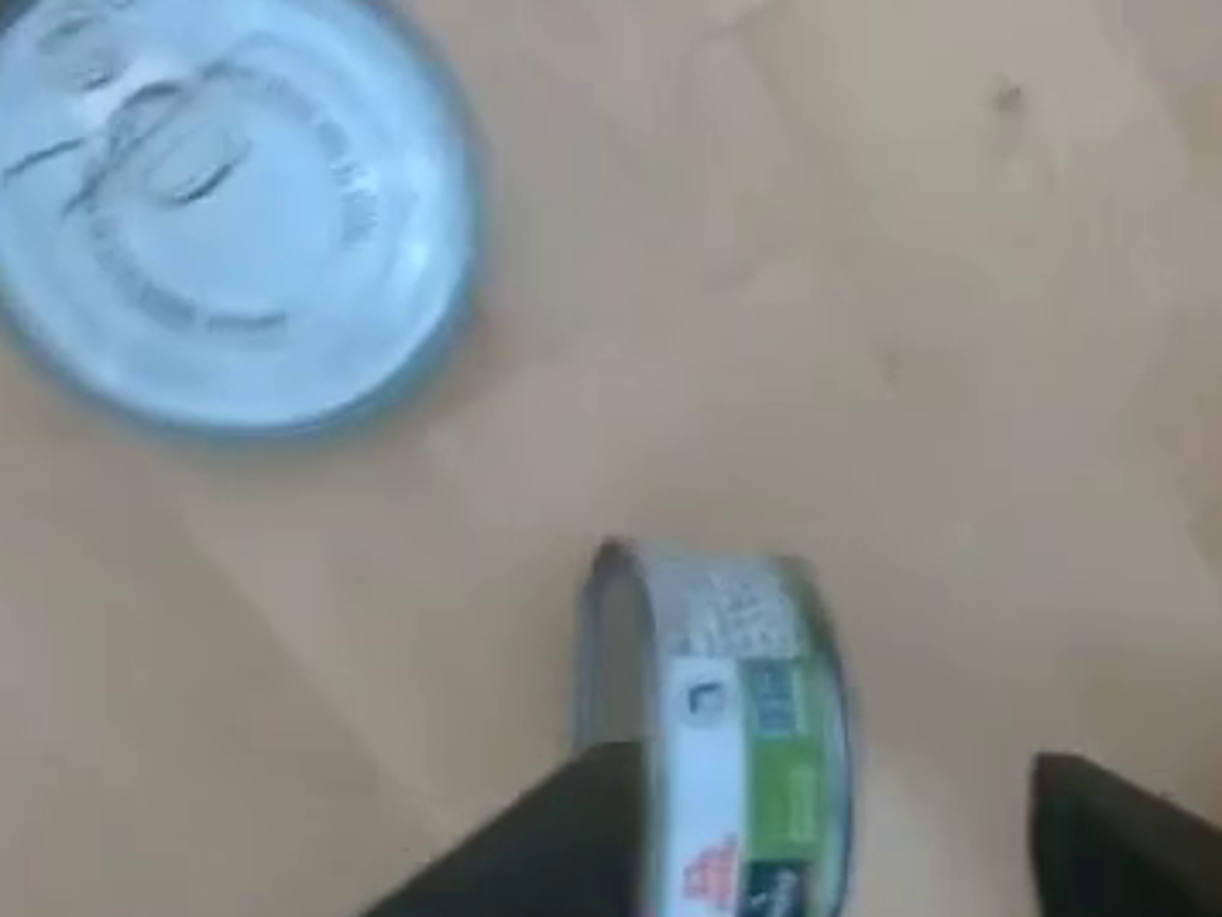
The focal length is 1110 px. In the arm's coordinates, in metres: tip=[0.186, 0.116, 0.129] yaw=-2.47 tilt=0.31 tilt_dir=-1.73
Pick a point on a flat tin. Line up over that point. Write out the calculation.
Flat tin: pixel (204, 197)
Spot straight below the gripper: (649, 582)
Offset right in the image ≈ -0.080 m
Offset up in the image ≈ 0.073 m
Image right, in the arm's axes = (cos(yaw), sin(yaw)) = (cos(-2.47), sin(-2.47)) = (-0.783, -0.622)
Image up, in the arm's axes = (-sin(yaw), cos(yaw)) = (0.622, -0.783)
Move = offset right × image right + offset up × image up = -0.080 × (-0.783, -0.622) + 0.073 × (0.622, -0.783) = (0.108, -0.007) m
Goal = tip + move = (0.186, 0.116) + (0.108, -0.007) = (0.294, 0.109) m
Distance to move = √(0.108² + (-0.007)²) = 0.108 m
Lined up before moving (within 0.02 m)? 0.108 ≥ 0.02, so no
